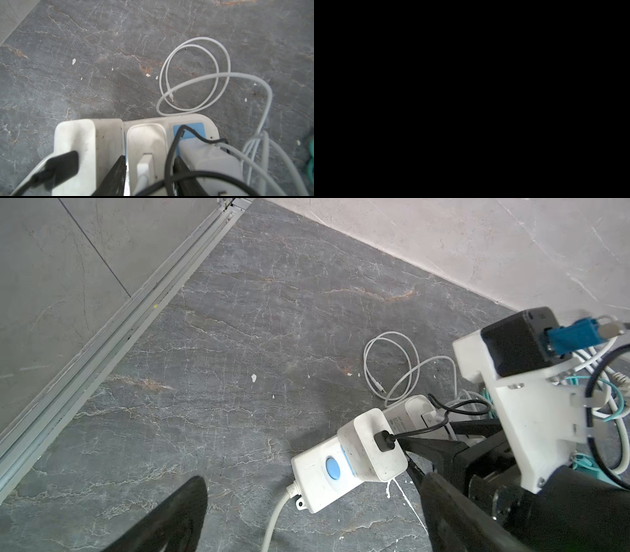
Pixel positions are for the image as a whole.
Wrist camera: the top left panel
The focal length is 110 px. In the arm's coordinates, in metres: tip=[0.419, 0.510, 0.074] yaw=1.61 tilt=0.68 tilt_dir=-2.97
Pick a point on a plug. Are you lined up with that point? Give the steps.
Plug: pixel (146, 141)
Where the gripper would land if lowered straight down: (149, 160)
Error right in the picture ~ 0.002 m
Error up in the picture ~ 0.019 m
Picture right, in the arm's axes = (cos(yaw), sin(yaw)) = (cos(1.61), sin(1.61)) = (-0.039, 0.999)
Picture up, in the arm's axes = (-sin(yaw), cos(yaw)) = (-0.999, -0.039)
Move = error right * picture right + error up * picture up = 0.002 * (-0.039, 0.999) + 0.019 * (-0.999, -0.039) = (-0.019, 0.001) m
Goal = tip + move = (0.419, 0.510) + (-0.019, 0.001) = (0.400, 0.511) m
Distance to move = sqrt((-0.019)**2 + 0.001**2) = 0.019 m
Lined up (within 0.02 m)? 0.019 < 0.02, so yes
